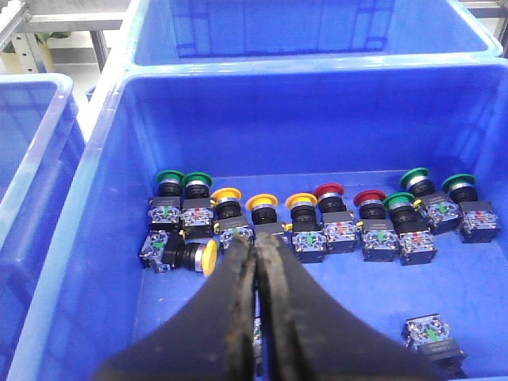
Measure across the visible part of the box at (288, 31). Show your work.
Physical span ≈ 42.5 cm
Edge pixels: (130, 34), (484, 28)
Span in pixels = √((484 - 130)² + (34 - 28)²) = 354 px
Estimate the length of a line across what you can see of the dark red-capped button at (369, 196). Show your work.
Physical span ≈ 3.7 cm
Edge pixels: (353, 200), (385, 193)
Span in pixels = √((385 - 353)² + (200 - 193)²) = 33 px
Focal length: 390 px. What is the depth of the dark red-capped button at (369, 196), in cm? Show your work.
Distance from the camera = focal length · physical span / span in pixels = 390 · 3.7 / 33 = 43.7 cm
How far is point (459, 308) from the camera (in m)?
0.393
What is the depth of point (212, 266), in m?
0.410
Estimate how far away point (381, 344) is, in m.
0.062
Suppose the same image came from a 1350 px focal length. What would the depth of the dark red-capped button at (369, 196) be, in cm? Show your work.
Distance from the camera = focal length · physical span / span in pixels = 1350 · 3.7 / 33 = 151.4 cm
